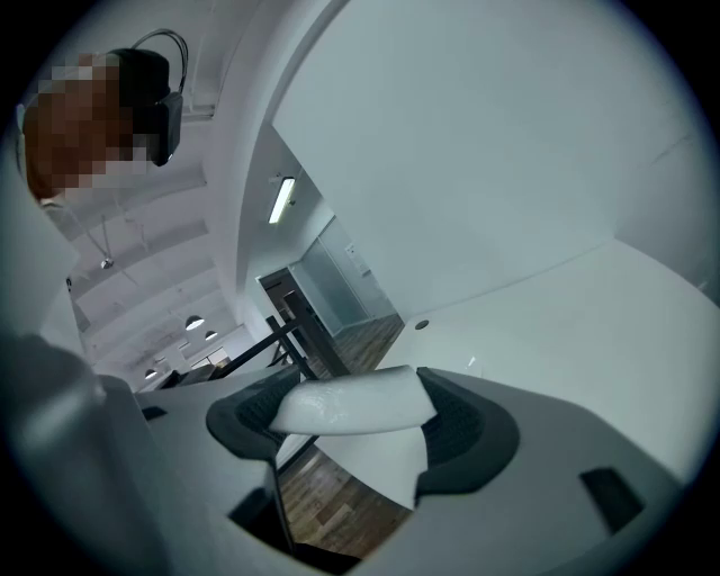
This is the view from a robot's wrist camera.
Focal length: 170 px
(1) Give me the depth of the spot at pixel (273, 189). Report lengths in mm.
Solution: 2989 mm.
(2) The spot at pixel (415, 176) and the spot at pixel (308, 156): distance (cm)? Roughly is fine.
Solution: 59 cm.
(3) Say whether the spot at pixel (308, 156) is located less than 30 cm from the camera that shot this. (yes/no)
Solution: No.
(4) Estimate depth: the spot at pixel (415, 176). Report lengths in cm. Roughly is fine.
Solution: 53 cm.
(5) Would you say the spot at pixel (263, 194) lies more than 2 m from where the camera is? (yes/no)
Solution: No.
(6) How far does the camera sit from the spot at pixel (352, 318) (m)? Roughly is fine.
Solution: 4.79 m.
